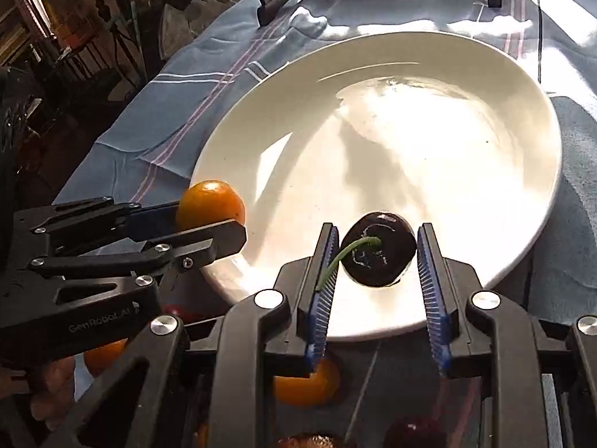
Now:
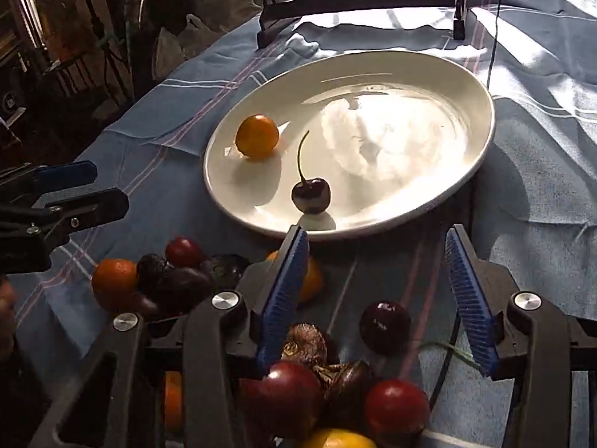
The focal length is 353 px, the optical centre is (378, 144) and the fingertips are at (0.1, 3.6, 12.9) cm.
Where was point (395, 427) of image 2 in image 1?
out of view
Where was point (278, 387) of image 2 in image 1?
out of view
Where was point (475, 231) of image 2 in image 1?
[532, 305]
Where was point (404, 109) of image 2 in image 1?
[435, 112]
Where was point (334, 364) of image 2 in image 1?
out of view
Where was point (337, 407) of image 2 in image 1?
out of view
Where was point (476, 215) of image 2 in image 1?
[533, 282]
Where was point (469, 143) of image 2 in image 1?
[526, 172]
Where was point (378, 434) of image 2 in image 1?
out of view
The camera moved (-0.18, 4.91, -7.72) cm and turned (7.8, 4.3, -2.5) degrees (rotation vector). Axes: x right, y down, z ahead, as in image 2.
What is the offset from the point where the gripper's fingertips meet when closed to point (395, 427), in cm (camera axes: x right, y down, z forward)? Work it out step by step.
In image 1: out of view, so can't triangulate
Depth: about 12.0 cm
Right of the camera: about 0.8 cm
Down from the camera: about 12.6 cm
Offset = (right, down, depth) - fingertips = (0.8, 12.6, 12.0) - (0.1, 3.6, 12.9) = (0.7, 9.0, -0.9) cm
Would closing now pinch that exact spot? no
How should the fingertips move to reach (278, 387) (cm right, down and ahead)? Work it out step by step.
In image 1: out of view, so can't triangulate
Depth: about 11.5 cm
Right of the camera: about -4.1 cm
Down from the camera: about 9.9 cm
Offset = (right, down, depth) - fingertips = (-4.1, 9.9, 11.5) - (0.1, 3.6, 12.9) = (-4.2, 6.3, -1.4) cm
Would closing now pinch that exact spot? no
